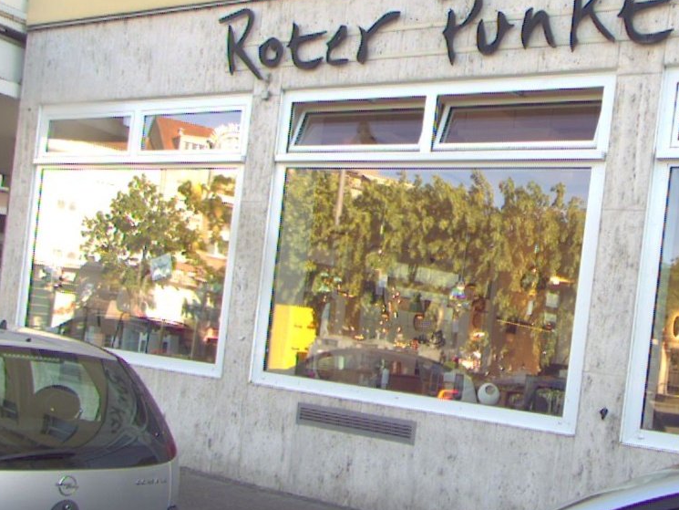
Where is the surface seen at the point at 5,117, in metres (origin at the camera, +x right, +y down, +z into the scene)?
(-4.07, -1.59, 12.12)

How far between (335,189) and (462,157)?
25.7ft

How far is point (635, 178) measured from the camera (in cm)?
631

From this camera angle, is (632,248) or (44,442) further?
(632,248)

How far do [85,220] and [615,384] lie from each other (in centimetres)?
728

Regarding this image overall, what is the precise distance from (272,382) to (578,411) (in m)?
3.00

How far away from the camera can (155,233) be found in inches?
478

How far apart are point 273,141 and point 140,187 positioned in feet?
12.8

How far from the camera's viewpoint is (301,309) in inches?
346

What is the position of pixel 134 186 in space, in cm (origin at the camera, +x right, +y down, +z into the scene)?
(-251, -79, 1193)

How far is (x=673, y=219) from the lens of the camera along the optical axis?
6518 millimetres

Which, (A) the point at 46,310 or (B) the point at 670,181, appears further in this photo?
(A) the point at 46,310

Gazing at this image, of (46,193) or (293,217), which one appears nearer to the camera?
(293,217)

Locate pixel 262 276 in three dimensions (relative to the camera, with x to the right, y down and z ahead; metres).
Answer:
(-0.68, 0.21, 8.48)

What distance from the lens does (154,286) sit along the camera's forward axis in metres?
10.0

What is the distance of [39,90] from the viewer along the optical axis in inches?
429

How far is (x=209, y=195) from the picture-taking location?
53.8 feet

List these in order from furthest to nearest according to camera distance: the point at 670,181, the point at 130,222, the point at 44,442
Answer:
1. the point at 130,222
2. the point at 670,181
3. the point at 44,442

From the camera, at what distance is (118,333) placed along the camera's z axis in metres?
10.1

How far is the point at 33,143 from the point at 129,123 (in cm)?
167

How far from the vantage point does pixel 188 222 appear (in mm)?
15939

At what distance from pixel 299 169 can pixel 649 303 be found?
352 cm

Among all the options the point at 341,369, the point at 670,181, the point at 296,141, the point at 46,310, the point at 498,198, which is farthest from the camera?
the point at 498,198
